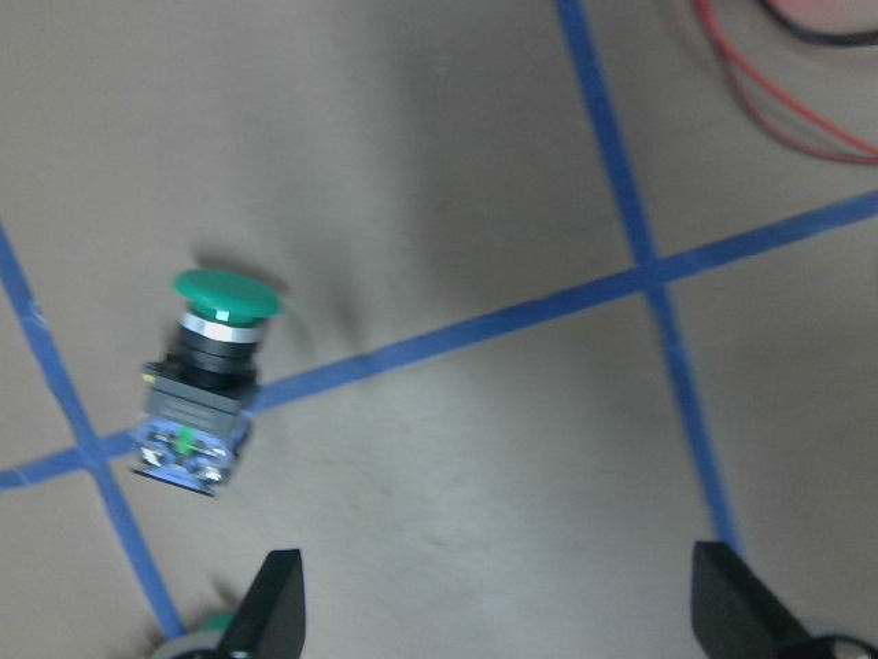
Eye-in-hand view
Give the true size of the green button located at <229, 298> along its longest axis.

0.036 m end to end.

